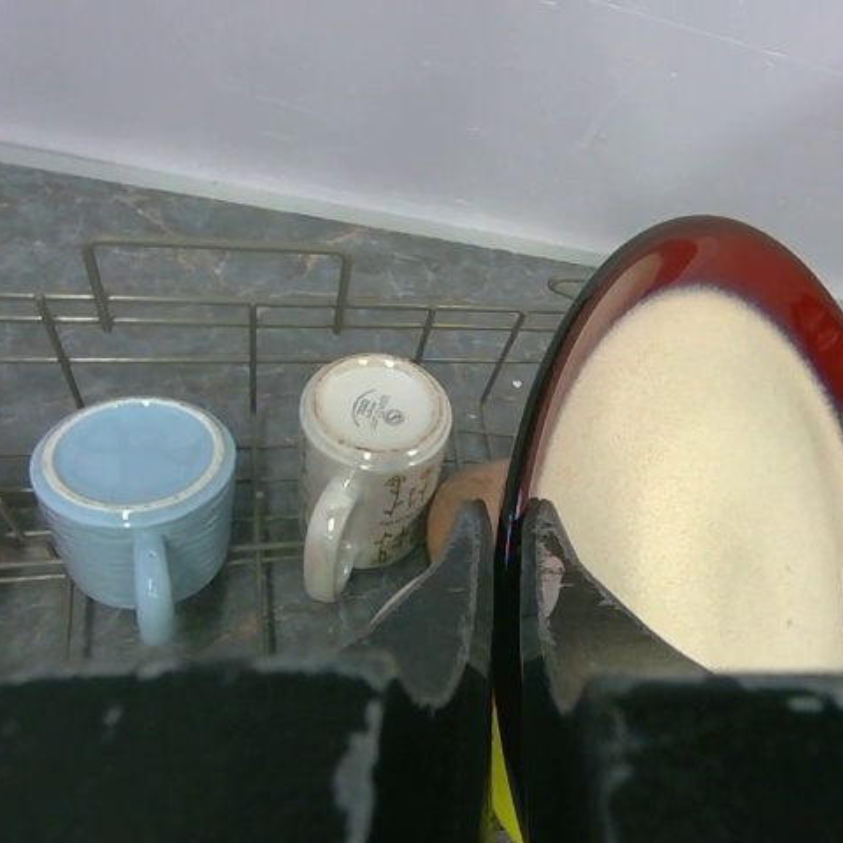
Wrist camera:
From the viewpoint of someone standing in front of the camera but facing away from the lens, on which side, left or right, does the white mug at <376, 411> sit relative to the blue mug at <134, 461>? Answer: Right.
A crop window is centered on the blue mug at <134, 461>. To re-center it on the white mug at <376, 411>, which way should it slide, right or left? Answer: Right.
